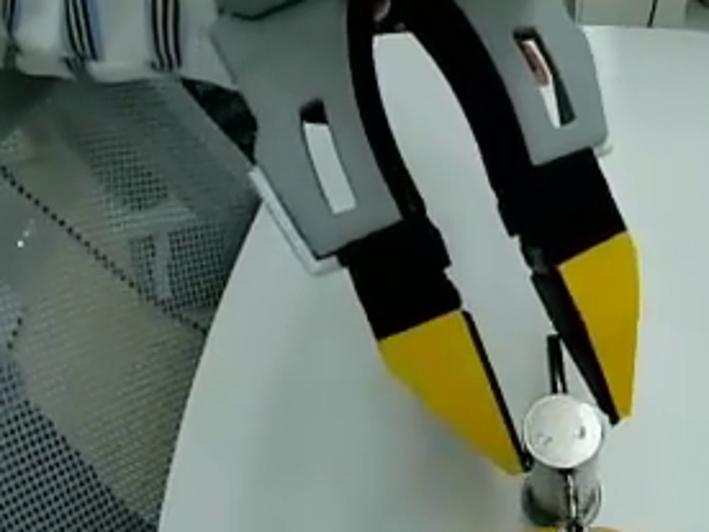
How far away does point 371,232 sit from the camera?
12.1 centimetres

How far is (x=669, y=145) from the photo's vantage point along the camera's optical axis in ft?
0.84

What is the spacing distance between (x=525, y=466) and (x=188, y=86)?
266 mm

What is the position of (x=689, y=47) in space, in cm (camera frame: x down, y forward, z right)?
(-16.6, 31.6, 22.8)

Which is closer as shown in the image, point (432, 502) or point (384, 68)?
point (432, 502)

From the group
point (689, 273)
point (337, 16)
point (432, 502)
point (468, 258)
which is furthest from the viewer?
point (468, 258)

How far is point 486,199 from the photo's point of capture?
264mm

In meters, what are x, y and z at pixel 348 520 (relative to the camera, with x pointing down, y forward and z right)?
(0.090, 0.183, -0.007)

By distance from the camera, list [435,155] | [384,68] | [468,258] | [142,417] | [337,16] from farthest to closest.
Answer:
[384,68] → [435,155] → [142,417] → [468,258] → [337,16]

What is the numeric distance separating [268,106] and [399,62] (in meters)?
0.28

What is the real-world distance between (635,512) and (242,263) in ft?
0.71

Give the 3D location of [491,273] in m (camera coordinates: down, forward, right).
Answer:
(0.003, 0.233, 0.060)

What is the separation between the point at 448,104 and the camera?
32.8cm

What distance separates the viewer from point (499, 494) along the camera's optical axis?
6.75 inches

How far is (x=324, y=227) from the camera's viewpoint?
0.12 m

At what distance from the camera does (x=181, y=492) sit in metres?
0.21

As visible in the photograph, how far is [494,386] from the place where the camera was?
0.398ft

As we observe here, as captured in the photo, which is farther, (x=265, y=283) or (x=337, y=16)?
(x=265, y=283)

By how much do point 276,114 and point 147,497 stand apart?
8.52 inches

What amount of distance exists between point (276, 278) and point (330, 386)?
70 mm

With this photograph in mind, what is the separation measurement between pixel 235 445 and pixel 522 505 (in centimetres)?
11.8

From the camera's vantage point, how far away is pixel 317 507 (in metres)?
0.19

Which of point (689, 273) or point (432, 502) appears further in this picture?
point (689, 273)
